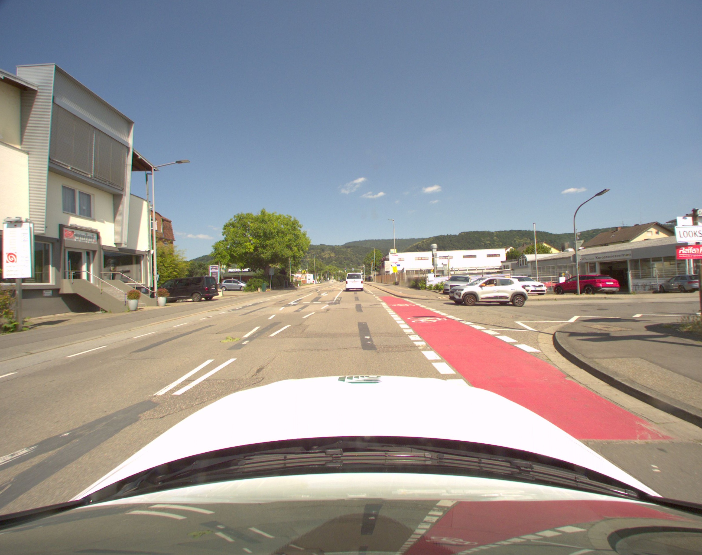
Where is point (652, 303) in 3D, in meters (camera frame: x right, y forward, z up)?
(13.30, 11.77, -1.24)

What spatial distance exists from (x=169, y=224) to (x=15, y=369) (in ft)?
164

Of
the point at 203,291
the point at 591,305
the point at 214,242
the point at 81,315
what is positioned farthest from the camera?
the point at 214,242

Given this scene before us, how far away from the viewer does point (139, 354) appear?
588cm

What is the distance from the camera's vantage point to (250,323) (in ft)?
30.7

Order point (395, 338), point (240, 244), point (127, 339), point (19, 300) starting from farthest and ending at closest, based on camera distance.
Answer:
point (240, 244), point (19, 300), point (127, 339), point (395, 338)

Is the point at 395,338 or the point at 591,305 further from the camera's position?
the point at 591,305

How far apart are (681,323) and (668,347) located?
1.90 m

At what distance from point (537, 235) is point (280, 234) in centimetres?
2997

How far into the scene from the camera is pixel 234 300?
21891 mm

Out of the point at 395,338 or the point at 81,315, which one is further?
the point at 81,315

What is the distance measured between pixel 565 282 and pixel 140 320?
2796cm

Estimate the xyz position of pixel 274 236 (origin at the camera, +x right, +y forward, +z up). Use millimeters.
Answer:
(-10684, 34607, 5082)

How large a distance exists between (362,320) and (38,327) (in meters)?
12.7

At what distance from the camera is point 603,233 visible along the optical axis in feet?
243

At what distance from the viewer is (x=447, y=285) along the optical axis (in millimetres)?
18370

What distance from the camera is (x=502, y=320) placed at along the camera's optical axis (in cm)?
818

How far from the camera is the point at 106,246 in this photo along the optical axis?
57.9 ft

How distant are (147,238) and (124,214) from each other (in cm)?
321

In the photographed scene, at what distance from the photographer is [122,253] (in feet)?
62.3

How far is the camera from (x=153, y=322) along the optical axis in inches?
460

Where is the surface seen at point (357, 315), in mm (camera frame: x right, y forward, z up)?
(41, 10335, -1516)
